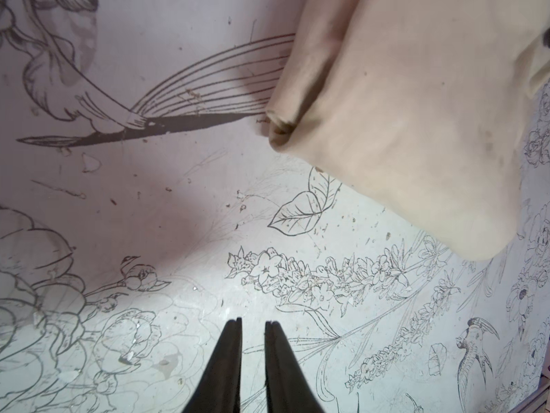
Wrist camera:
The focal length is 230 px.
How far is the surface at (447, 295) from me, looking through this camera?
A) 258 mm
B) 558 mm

A

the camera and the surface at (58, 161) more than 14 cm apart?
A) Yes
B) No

B

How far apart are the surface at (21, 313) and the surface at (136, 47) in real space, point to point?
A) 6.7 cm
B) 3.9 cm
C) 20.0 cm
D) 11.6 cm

D

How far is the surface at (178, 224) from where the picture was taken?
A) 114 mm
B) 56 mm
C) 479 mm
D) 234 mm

A

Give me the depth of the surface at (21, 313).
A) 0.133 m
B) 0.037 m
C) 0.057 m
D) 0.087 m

D

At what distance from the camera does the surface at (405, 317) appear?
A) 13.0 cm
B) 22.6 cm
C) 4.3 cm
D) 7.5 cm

B

